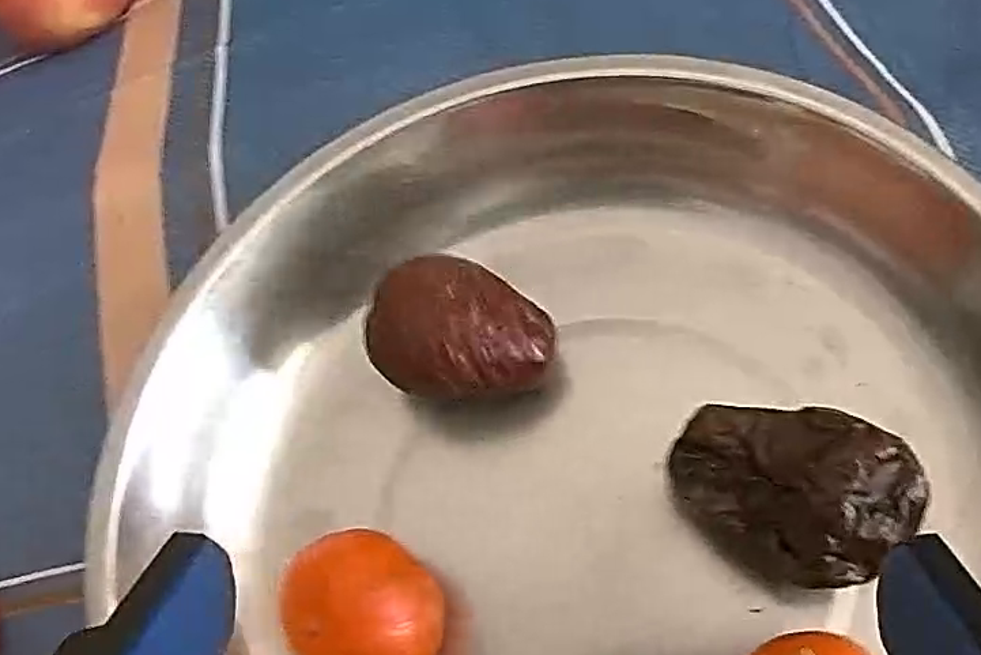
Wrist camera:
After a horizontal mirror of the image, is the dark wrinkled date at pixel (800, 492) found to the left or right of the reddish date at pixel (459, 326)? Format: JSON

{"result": "left"}

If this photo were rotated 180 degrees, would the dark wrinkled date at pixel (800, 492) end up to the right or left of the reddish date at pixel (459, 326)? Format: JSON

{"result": "left"}

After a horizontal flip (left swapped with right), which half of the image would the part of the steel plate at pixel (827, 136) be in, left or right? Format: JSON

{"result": "left"}

